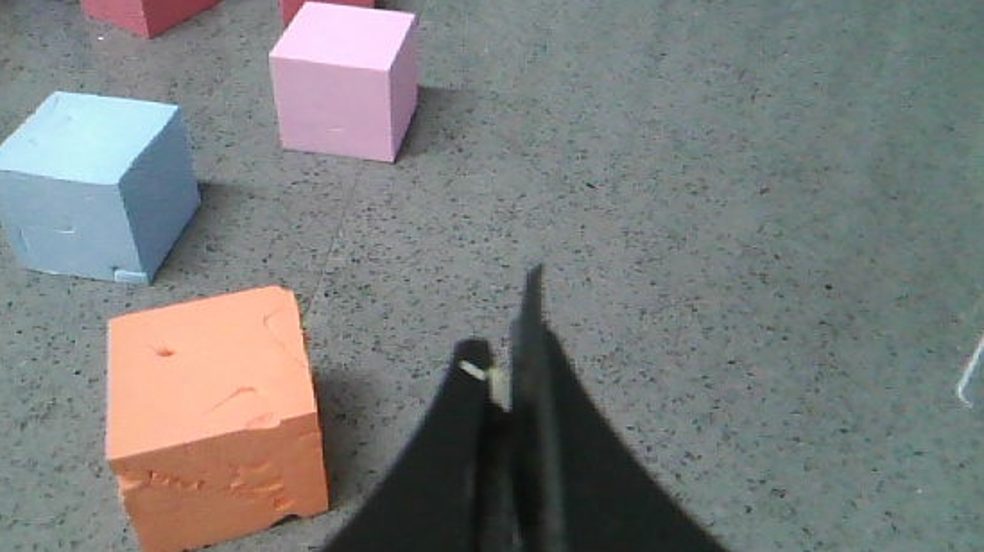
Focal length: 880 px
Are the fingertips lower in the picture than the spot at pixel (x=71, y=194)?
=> yes
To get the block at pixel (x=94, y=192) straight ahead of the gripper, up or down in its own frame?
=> down
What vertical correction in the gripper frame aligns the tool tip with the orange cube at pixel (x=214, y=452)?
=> 0.112 m down
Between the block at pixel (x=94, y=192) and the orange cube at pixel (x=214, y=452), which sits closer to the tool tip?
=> orange cube
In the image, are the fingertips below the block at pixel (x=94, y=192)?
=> yes
